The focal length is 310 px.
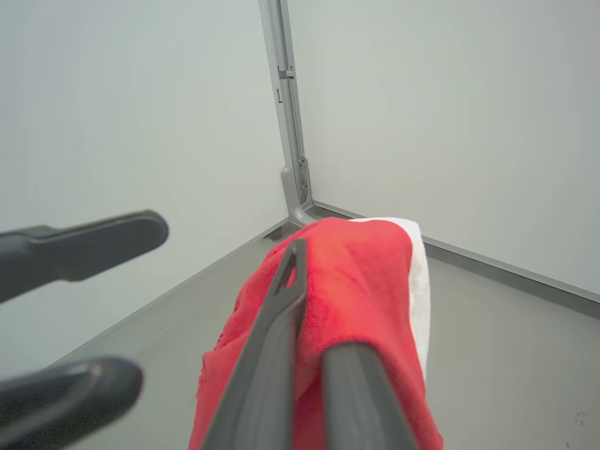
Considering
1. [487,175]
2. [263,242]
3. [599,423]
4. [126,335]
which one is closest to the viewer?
[599,423]

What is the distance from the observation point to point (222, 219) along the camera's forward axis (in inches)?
32.76

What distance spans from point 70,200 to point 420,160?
30.00 inches

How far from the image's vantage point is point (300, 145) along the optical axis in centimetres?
99.8

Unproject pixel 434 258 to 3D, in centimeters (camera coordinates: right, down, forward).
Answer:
(38.8, 9.6, 88.4)

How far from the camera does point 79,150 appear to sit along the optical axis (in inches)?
21.80

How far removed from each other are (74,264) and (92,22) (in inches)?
23.83

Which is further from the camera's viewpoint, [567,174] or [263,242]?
[263,242]

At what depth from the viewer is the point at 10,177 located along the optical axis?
1.625 ft

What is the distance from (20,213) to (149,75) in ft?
1.130

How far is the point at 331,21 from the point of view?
733 mm

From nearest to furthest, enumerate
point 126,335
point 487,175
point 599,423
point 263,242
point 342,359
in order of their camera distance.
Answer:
1. point 342,359
2. point 599,423
3. point 487,175
4. point 126,335
5. point 263,242

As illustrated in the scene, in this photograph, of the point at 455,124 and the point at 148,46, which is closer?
the point at 148,46

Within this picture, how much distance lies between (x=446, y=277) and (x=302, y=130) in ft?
1.977

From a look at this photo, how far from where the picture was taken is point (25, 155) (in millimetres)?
500

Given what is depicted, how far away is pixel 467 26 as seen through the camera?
1.838ft

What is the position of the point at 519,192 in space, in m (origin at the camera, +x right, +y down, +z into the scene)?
(0.459, -0.069, 0.635)

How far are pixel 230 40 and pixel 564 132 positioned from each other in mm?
694

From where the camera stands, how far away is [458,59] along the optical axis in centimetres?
59.7

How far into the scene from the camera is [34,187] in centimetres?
52.4

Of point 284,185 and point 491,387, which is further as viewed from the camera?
point 284,185

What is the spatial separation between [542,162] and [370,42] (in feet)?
1.452

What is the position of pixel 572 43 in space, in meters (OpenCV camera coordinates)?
(0.441, -0.294, 0.475)
